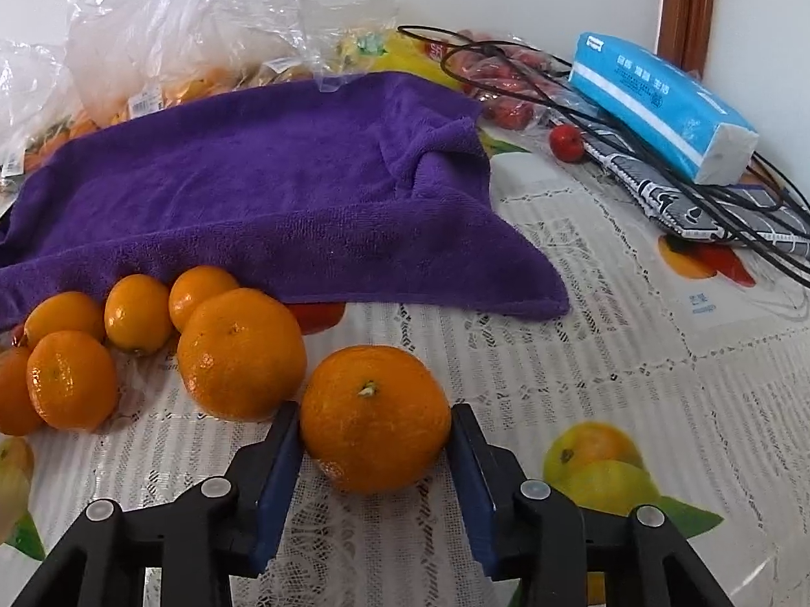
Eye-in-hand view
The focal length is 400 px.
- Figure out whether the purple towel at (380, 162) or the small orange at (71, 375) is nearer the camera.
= small orange
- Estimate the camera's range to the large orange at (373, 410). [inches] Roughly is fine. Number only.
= 4
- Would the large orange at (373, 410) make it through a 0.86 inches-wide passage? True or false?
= false
